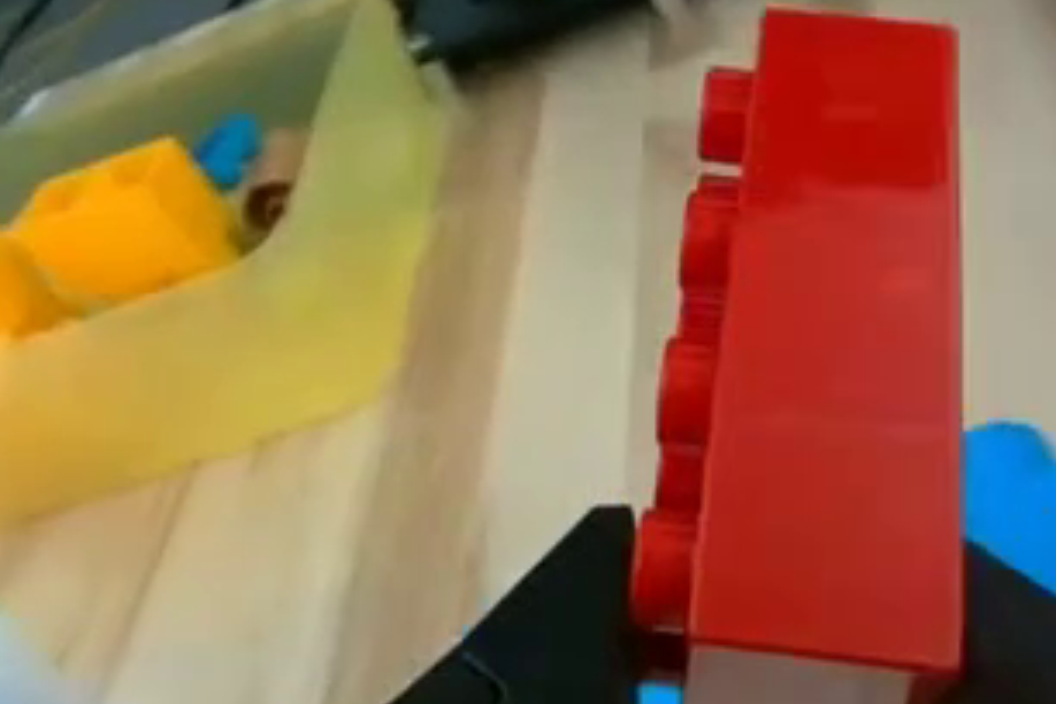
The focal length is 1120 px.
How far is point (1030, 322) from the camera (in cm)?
27.1
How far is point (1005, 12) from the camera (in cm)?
36.4
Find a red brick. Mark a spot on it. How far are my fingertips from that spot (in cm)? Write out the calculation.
Where the fingertips would meet: pixel (766, 568), depth: about 11.0 cm
Red brick: pixel (829, 364), depth: about 9.0 cm
Forward = object depth - fingertip depth = 9.0 - 11.0 = -2.0 cm
Right of the fingertips: about 0.3 cm
Down from the fingertips: about -2.0 cm
Total distance = sqrt(forward^2 + right^2 + down^2) = sqrt((-2.0)^2 + 0.3^2 + (-2.0)^2) = 2.8 cm
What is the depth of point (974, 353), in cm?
27.1
